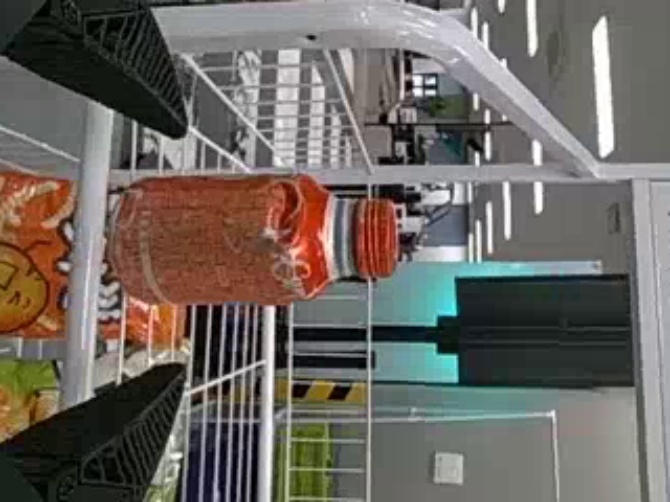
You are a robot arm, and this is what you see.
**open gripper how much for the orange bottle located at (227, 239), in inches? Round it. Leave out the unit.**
2

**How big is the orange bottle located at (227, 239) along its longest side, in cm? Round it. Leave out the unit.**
13

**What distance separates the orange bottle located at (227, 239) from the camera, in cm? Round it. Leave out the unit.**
20

